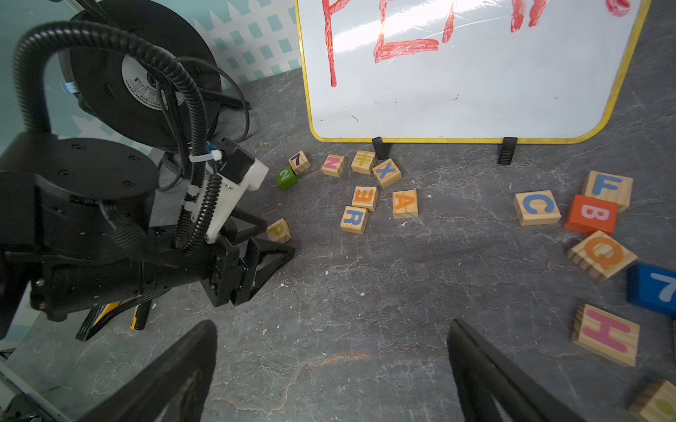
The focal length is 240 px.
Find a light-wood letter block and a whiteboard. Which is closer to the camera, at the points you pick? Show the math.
Light-wood letter block: at (536, 207), depth ~ 23.8 cm
Whiteboard: at (447, 71), depth ~ 27.7 cm
Compare the depths: 23.8 < 27.7
Answer: light-wood letter block
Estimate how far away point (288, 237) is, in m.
0.344
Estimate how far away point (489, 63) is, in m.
0.257
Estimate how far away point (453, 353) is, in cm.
9.3
